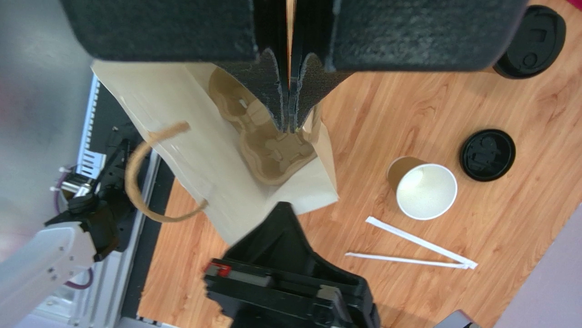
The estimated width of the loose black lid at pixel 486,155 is 9 cm.
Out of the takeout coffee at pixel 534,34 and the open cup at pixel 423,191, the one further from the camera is the open cup.
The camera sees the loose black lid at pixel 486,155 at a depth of 50 cm.
